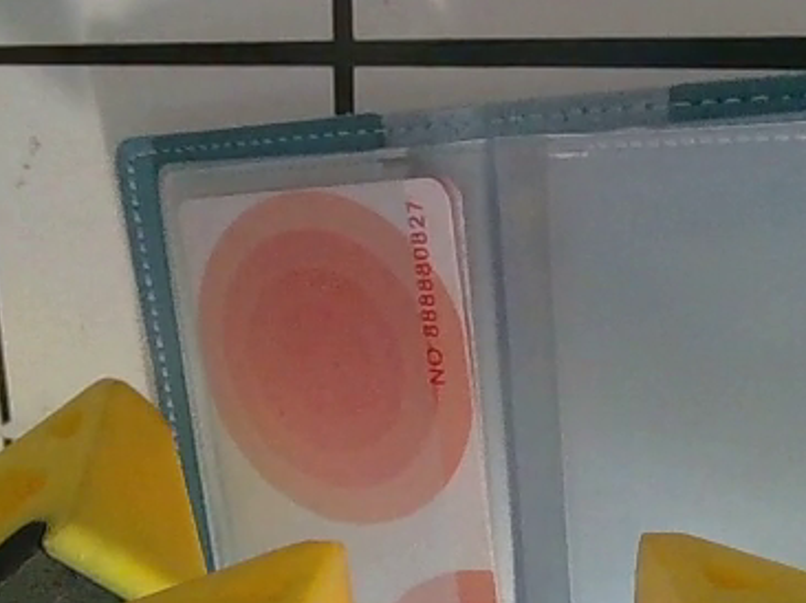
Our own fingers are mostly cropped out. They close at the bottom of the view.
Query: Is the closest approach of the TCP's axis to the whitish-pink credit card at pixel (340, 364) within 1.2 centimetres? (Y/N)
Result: N
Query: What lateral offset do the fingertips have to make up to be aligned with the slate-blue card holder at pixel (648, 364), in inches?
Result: Right 0.9 inches
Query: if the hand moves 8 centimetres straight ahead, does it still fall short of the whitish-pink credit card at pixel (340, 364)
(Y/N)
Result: N
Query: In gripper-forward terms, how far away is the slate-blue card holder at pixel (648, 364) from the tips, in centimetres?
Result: 3.3 centimetres
